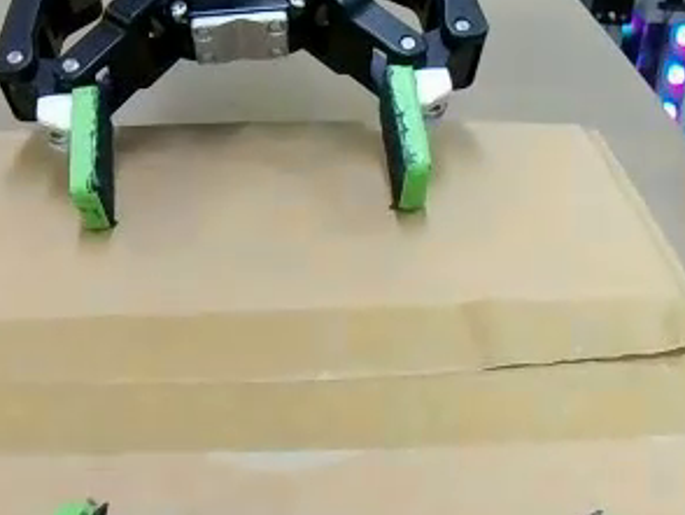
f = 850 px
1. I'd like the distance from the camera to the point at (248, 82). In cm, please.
54.4 centimeters
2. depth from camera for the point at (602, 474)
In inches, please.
6.5 inches
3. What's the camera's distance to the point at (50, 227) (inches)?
9.4 inches
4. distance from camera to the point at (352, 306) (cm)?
21.3 centimeters
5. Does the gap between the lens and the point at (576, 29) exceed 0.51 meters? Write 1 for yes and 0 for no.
1
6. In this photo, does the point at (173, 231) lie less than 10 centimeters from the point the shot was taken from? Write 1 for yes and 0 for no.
0
